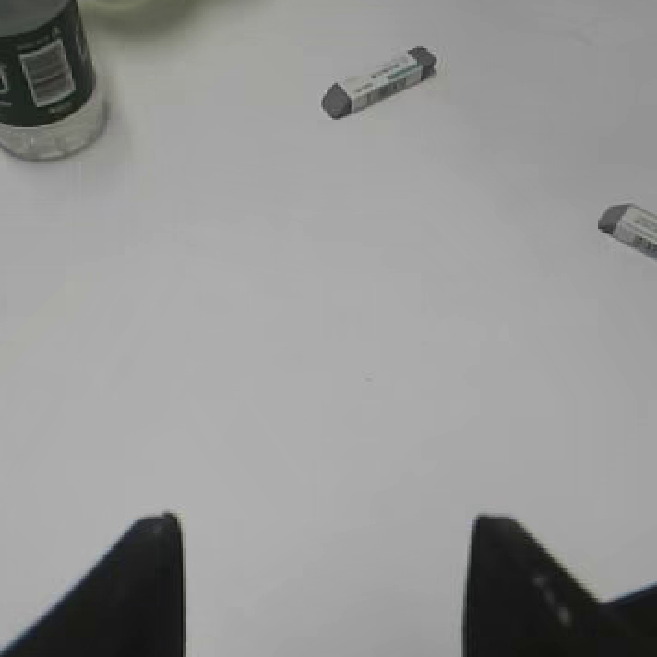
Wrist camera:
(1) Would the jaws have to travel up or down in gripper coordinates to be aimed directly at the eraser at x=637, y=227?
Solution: Down.
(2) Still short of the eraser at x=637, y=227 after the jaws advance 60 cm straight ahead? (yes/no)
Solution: No.
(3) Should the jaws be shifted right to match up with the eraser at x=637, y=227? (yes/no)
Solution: Yes.
